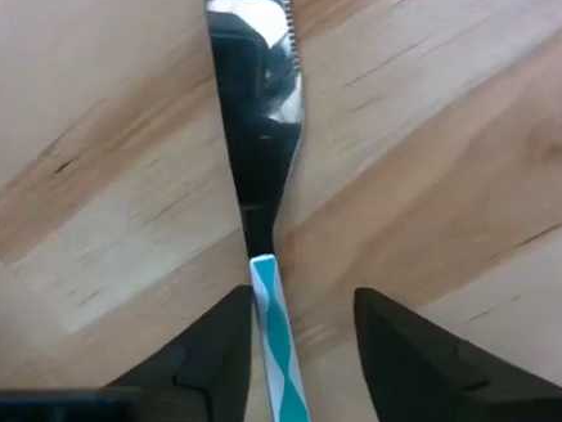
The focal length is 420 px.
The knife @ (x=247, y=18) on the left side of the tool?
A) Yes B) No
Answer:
A
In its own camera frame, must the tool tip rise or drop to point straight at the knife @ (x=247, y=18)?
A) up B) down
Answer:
A
